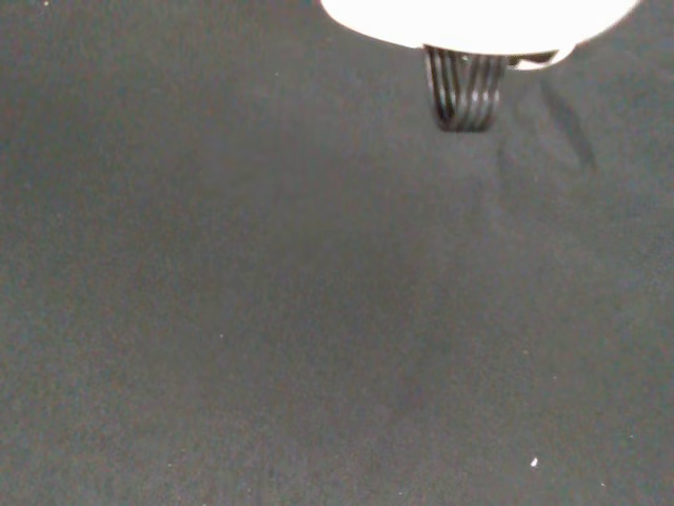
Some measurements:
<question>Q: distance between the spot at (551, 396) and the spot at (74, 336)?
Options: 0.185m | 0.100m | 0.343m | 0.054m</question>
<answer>0.185m</answer>
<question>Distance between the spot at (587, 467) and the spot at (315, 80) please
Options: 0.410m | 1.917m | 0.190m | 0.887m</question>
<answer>0.190m</answer>
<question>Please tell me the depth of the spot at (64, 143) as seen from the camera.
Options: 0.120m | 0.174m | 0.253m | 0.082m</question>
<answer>0.253m</answer>
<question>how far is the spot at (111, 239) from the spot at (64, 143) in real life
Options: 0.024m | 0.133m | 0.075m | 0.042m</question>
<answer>0.042m</answer>
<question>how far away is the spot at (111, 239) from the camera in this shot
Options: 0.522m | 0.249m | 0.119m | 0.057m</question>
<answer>0.249m</answer>
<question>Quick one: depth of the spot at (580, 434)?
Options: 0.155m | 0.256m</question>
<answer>0.256m</answer>
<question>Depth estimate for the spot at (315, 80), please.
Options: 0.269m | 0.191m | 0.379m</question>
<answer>0.269m</answer>
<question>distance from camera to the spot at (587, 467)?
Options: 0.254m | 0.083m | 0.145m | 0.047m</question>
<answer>0.254m</answer>
